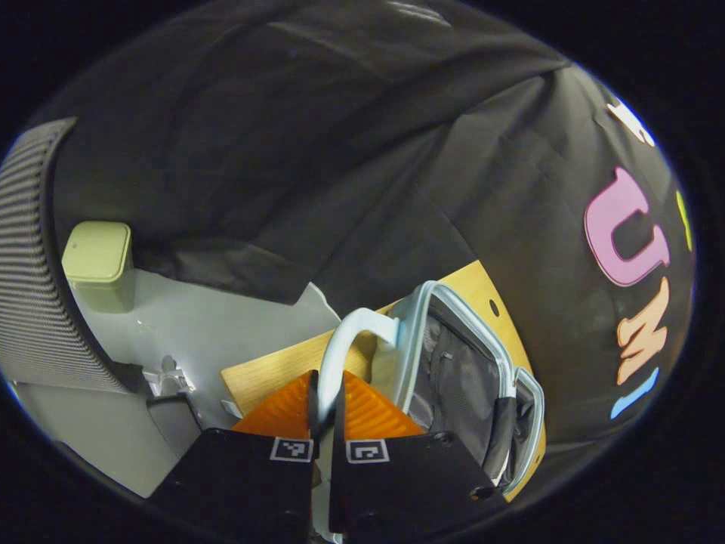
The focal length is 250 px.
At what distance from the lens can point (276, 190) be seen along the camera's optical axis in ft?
1.91

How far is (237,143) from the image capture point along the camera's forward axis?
1.315 feet

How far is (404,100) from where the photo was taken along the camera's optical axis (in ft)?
1.44

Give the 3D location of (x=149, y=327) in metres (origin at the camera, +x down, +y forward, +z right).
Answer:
(0.235, 0.618, -0.784)

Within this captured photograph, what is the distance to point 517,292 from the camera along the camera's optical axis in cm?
63.7

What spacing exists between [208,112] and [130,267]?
2.154ft

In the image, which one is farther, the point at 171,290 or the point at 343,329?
the point at 171,290

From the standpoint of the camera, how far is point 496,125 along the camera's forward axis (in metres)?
0.52

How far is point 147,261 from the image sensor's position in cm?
61.0

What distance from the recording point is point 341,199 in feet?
2.35

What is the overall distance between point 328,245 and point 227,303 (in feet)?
1.65

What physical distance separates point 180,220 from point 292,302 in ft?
2.13

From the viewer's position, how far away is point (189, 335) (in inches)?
28.26

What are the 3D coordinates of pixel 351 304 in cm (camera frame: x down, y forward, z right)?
(16.7, 109.5, -4.9)

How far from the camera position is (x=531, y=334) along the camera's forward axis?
607mm

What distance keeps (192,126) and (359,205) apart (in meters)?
0.56

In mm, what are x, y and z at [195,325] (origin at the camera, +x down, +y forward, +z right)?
(234, 748, -638)

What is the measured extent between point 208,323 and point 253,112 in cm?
84.3

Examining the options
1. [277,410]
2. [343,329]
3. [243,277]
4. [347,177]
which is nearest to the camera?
[277,410]

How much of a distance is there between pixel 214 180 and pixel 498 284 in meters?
0.87

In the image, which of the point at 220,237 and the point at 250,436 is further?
the point at 220,237

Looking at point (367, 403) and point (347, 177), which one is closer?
point (367, 403)

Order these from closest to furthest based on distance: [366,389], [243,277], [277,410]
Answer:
1. [277,410]
2. [366,389]
3. [243,277]
